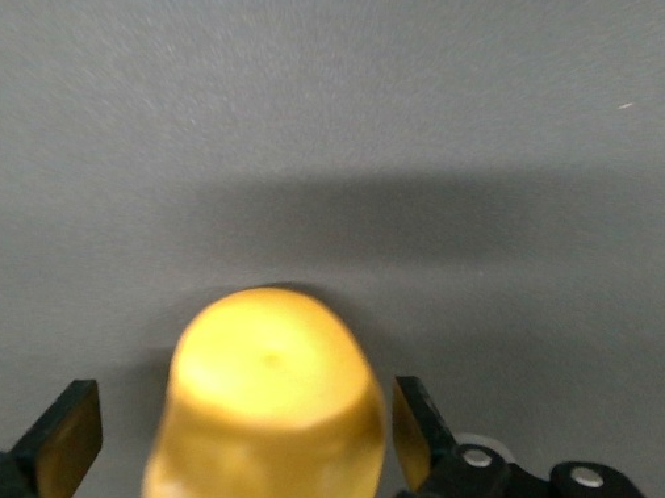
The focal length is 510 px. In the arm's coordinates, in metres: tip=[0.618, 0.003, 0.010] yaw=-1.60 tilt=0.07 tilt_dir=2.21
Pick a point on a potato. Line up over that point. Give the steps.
Potato: at (270, 405)
Going straight down, the gripper lands at: (248, 412)
Gap right in the picture ≈ 0.009 m
Gap up in the picture ≈ 0.015 m
Picture right, in the arm's axes = (cos(yaw), sin(yaw)) = (cos(-1.60), sin(-1.60)) = (-0.029, -1.000)
Picture up, in the arm's axes = (-sin(yaw), cos(yaw)) = (1.000, -0.029)
Move = gap right · picture right + gap up · picture up = 0.009 · (-0.029, -1.000) + 0.015 · (1.000, -0.029) = (0.015, -0.009) m
New position = tip + move = (0.618, 0.003) + (0.015, -0.009) = (0.633, -0.006) m
Distance to move = √(0.015² + (-0.009)²) = 0.017 m
Already lined up (within 0.02 m)? 0.017 < 0.02, so yes
